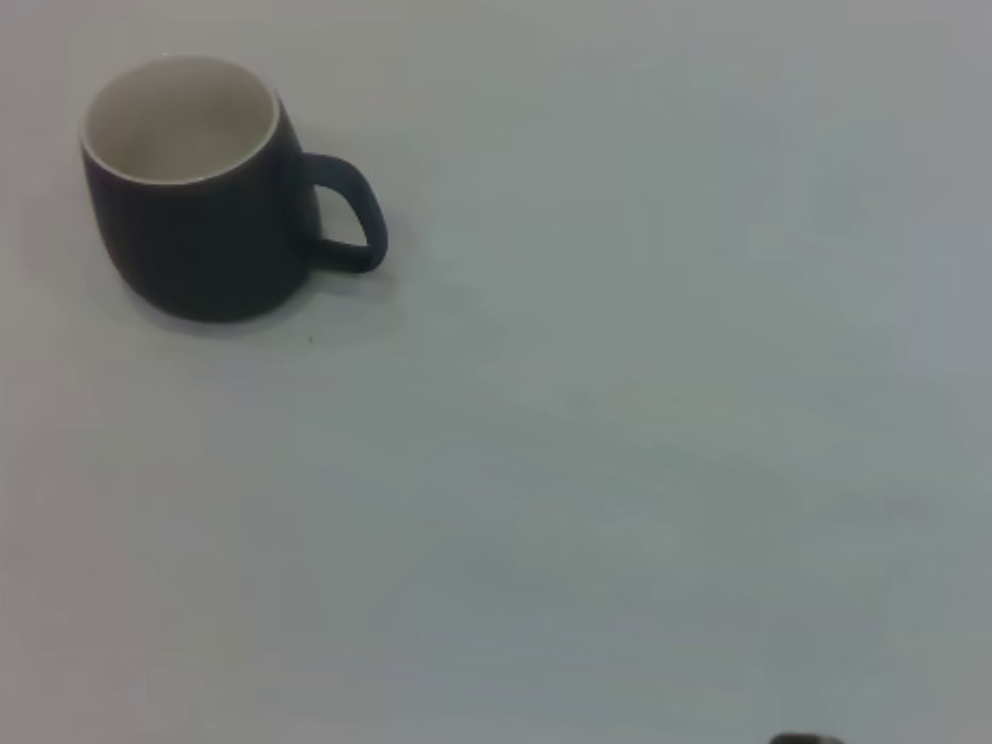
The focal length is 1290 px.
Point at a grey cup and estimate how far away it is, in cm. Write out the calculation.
Location: (198, 189)
Edge pixels: (173, 57), (275, 308)
Apparent size = √((275 − 173)² + (308 − 57)²) = 271 px
True size ≈ 11.5 cm
Depth = focal length × true size / apparent size = 1290 × 11.5 / 271 = 54.7 cm
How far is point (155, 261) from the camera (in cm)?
55.3
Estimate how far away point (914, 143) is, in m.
0.658
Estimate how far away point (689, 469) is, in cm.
55.3
